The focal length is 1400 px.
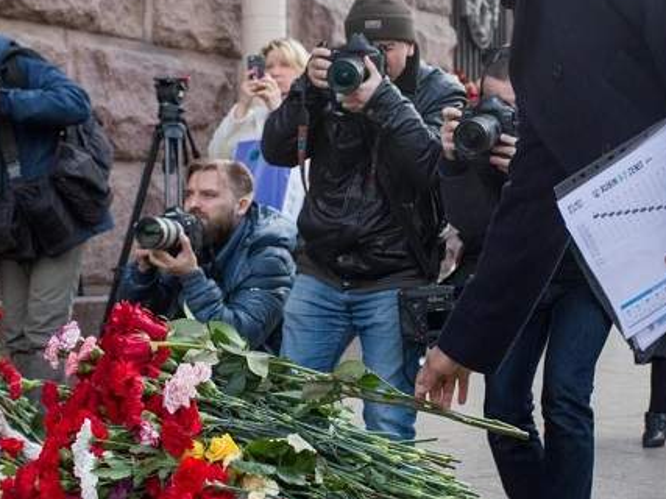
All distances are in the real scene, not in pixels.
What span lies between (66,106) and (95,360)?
2.74 metres

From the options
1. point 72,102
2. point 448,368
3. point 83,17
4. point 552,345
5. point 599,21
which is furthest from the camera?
point 83,17

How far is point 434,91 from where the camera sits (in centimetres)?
448

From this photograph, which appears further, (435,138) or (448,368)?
(435,138)

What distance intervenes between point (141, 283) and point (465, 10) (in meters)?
6.14

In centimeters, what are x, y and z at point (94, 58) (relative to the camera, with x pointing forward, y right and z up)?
(614, -105, 84)

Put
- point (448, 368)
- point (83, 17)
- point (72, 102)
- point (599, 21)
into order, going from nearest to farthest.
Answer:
point (599, 21), point (448, 368), point (72, 102), point (83, 17)

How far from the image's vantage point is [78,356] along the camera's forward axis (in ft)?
8.05

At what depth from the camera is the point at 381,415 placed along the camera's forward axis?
405cm

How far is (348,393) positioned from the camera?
2357 mm

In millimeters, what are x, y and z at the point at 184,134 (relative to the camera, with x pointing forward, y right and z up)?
(5424, -576, 446)

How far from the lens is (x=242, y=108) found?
19.2ft

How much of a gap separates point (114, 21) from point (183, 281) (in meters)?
2.49

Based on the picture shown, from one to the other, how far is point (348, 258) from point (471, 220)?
466 millimetres

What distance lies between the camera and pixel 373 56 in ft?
13.4

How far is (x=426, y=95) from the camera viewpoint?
448 centimetres

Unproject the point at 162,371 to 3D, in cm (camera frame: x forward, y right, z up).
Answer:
(237, -29, -21)

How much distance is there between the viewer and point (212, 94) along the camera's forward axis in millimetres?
6812

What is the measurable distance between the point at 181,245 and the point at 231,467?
1.91 m

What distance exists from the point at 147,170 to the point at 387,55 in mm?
1413

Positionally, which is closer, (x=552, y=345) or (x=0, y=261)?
(x=552, y=345)

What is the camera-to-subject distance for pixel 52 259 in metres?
5.22

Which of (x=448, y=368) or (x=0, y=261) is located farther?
(x=0, y=261)
